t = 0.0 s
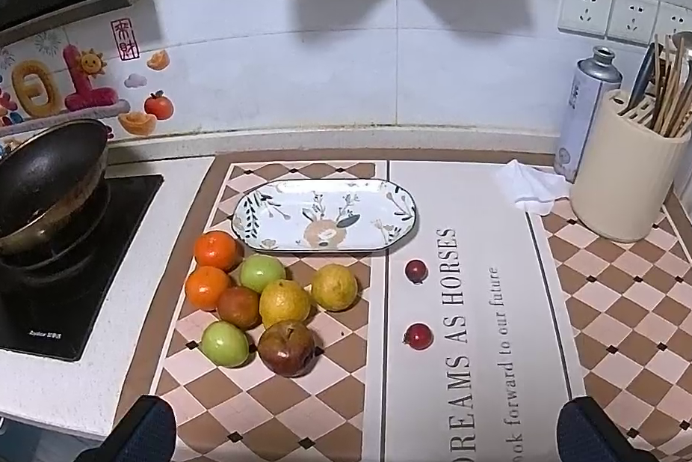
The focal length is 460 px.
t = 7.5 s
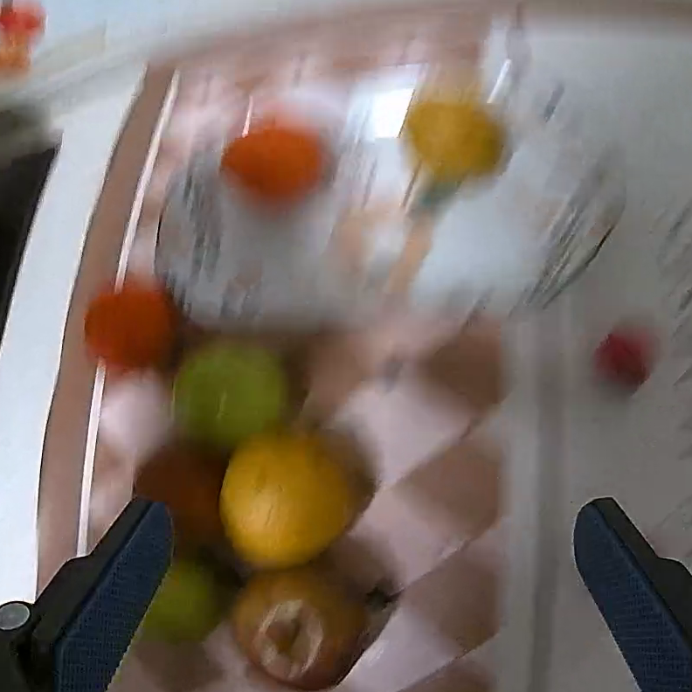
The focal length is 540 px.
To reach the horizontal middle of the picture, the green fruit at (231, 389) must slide right.
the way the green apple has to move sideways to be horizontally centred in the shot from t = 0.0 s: right.
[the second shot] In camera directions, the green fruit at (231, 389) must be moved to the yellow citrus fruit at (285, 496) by 3.1 centimeters right, 4.4 centimeters down and 3.2 centimeters back.
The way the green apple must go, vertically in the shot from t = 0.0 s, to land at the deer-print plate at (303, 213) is up.
